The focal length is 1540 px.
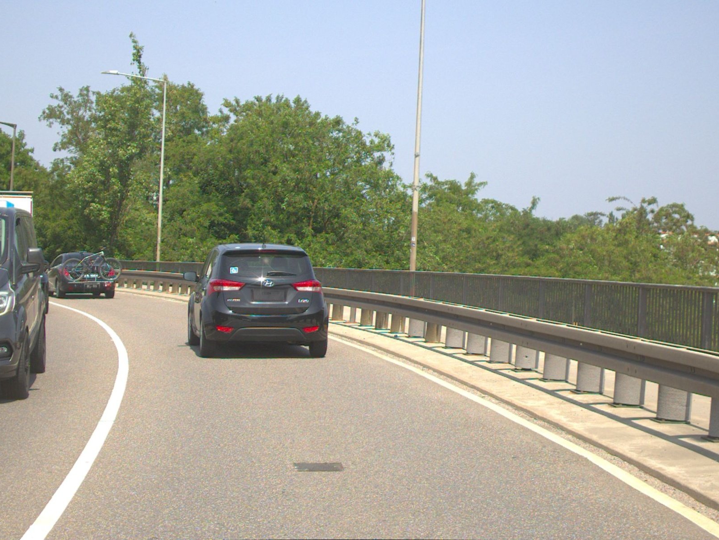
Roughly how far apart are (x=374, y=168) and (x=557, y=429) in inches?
2154

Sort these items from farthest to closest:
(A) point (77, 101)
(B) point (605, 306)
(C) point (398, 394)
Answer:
1. (A) point (77, 101)
2. (B) point (605, 306)
3. (C) point (398, 394)

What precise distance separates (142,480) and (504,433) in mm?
3762

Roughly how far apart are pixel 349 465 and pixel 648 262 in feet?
206

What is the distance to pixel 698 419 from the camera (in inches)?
494

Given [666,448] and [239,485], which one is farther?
[666,448]

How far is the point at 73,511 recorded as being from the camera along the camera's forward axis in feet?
29.1

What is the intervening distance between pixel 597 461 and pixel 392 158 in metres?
57.8

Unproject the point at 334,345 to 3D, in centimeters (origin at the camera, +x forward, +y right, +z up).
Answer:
(2085, -34, -102)

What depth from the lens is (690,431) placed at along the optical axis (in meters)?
12.2

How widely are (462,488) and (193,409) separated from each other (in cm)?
526

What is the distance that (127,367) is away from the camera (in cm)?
1940

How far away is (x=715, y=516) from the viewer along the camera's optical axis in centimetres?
882

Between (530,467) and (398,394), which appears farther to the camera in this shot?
(398,394)

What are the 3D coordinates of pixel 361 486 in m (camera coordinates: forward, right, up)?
(9.96, 0.01, -1.39)

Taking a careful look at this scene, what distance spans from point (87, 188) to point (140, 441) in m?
65.2

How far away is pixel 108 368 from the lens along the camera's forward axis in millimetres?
19134

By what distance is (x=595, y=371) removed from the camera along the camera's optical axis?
15.2 metres

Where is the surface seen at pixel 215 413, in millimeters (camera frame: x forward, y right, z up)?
(14172, -1321, -1310)

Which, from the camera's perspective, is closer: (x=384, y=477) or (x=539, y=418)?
(x=384, y=477)

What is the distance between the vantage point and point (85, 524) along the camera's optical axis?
852 cm

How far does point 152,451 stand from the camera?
11.4 m

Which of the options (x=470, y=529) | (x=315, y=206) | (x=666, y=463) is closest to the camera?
(x=470, y=529)
